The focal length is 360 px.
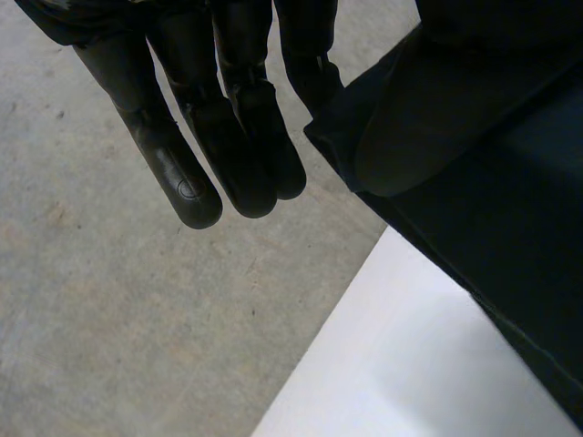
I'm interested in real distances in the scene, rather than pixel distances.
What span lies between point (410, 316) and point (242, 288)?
26.4cm

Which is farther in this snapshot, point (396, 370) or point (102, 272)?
point (102, 272)

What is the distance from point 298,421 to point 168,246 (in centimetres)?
29.1

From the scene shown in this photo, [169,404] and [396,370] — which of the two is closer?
[396,370]

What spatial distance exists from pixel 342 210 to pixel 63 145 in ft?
1.37

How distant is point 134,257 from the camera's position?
0.51m

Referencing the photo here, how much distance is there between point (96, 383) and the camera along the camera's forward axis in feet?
1.61

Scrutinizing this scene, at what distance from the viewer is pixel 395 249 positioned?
479 millimetres

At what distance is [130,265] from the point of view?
0.51 metres

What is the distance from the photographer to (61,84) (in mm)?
502

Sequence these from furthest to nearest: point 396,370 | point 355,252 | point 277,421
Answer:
1. point 355,252
2. point 277,421
3. point 396,370

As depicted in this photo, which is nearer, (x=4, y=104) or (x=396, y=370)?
(x=396, y=370)

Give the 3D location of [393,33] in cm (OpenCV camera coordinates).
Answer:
(16.9, -31.7, 59.7)

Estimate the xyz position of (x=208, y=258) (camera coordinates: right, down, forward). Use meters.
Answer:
(-0.124, 0.054, 0.527)

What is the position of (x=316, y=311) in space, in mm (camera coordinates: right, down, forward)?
(37, 139, 550)

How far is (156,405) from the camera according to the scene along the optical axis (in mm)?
504

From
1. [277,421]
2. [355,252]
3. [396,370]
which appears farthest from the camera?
[355,252]

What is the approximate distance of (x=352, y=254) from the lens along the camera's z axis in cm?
56.6

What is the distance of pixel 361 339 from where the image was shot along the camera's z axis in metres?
0.41

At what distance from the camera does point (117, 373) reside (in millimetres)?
497

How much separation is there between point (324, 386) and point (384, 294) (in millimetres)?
129

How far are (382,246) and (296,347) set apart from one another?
0.657 ft

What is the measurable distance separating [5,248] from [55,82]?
241 millimetres
